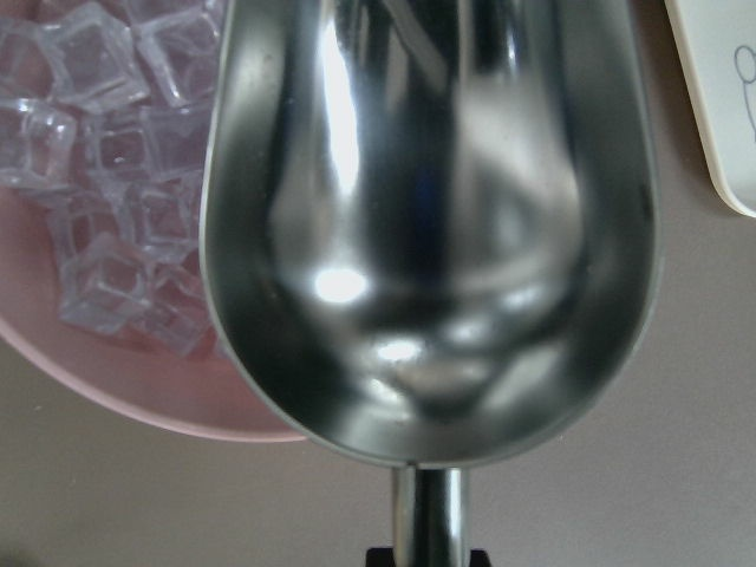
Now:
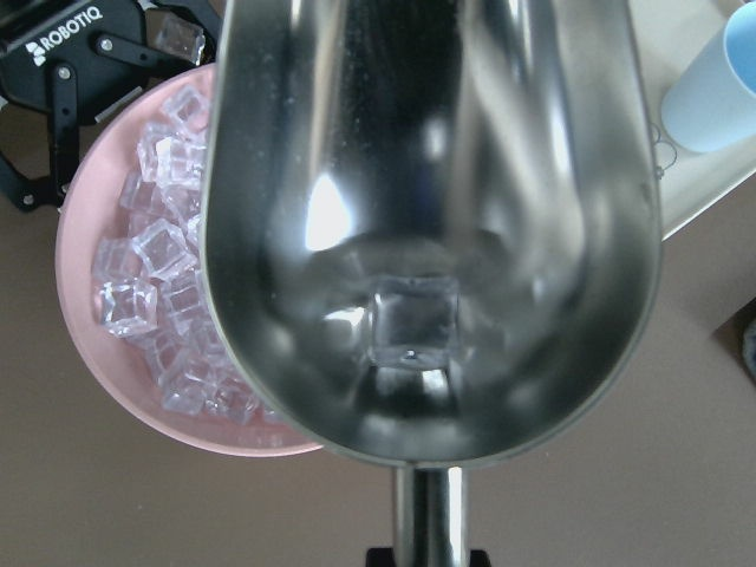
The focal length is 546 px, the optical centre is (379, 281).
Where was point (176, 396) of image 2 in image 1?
[83, 305]
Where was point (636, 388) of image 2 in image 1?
[684, 385]
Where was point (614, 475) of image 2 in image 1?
[622, 475]
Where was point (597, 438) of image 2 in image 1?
[618, 432]
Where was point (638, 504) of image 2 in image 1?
[636, 511]
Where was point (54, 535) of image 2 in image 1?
out of view
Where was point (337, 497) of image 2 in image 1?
[292, 438]
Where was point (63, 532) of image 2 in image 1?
out of view
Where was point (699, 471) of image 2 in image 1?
[714, 490]
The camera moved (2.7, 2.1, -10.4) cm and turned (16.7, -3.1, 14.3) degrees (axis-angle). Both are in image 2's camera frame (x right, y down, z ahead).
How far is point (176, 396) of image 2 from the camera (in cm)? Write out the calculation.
Match in image 1: (83, 305)
Lens distortion: small
Corrected for the turn = (83, 305) rotated by (-16.7, 3.1, -14.3) degrees = (135, 541)
Shift in y = 541 - 396 = 145 px
Pixels from centre = 541 - 281 = 260 px
Depth = (focal length · move down - pixels from centre · move ahead) / shift = (546 · 2.1 - 260 · (-10.4)) / 145 = (1146.6 - (-2704)) / 145 = 3850.6 / 145 = 26.6 cm
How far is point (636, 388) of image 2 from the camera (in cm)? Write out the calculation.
Match in image 1: (684, 385)
Lens distortion: small
Corrected for the turn = (684, 385) rotated by (-16.7, 3.1, -14.3) degrees = (792, 473)
Shift in x = 792 - 636 = 156 px
Pixels from centre = 792 - 379 = 413 px
Depth = (focal length · move right - pixels from centre · move ahead) / shift = (546 · 2.7 - 413 · (-10.4)) / 156 = (1474.2 - (-4295.2)) / 156 = 5769.4 / 156 = 37.0 cm
